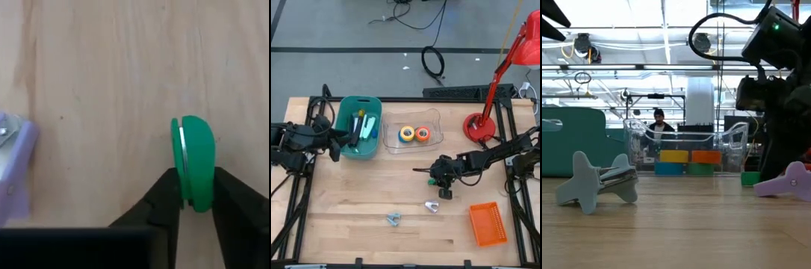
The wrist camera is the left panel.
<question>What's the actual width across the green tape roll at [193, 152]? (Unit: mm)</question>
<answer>16 millimeters.</answer>
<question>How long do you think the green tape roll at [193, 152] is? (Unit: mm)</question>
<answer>38 millimeters.</answer>
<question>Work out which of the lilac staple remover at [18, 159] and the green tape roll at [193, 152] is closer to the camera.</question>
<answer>The green tape roll.</answer>
